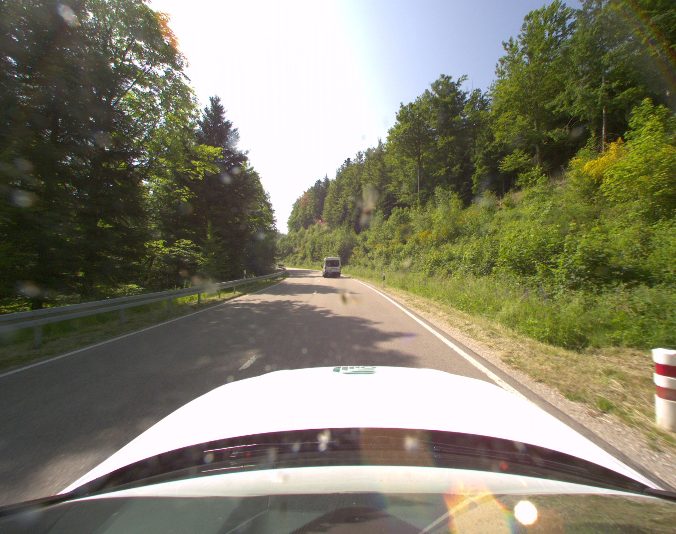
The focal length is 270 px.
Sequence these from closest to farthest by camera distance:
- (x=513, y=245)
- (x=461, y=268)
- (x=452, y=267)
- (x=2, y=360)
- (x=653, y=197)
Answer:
1. (x=2, y=360)
2. (x=513, y=245)
3. (x=653, y=197)
4. (x=461, y=268)
5. (x=452, y=267)

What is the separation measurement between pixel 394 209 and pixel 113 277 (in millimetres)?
36970

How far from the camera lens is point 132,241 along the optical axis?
1322 centimetres

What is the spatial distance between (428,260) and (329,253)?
4843cm

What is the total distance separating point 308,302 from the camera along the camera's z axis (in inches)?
450

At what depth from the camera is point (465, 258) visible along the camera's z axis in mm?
15961

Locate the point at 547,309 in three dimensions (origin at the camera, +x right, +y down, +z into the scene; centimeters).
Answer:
(495, 98, 606)

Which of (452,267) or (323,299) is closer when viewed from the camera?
(323,299)

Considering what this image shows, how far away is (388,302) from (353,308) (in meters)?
1.93

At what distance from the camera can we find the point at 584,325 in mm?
5645

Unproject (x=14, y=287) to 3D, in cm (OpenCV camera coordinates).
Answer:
(-1181, 75, 1051)

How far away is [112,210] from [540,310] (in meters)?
17.5

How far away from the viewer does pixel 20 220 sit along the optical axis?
10.1 meters

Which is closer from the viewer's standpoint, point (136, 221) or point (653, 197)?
point (653, 197)

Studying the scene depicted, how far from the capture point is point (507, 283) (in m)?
8.89

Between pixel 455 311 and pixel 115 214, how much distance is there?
15484mm

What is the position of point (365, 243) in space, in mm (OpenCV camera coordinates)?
(5618, -4590, 52650)

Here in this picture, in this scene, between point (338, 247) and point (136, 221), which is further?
point (338, 247)

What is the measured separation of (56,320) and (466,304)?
11119mm

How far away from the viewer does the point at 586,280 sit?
691cm

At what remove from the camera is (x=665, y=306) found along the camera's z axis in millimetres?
5160

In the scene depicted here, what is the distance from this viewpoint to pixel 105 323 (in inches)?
361

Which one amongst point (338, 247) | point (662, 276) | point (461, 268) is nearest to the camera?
point (662, 276)
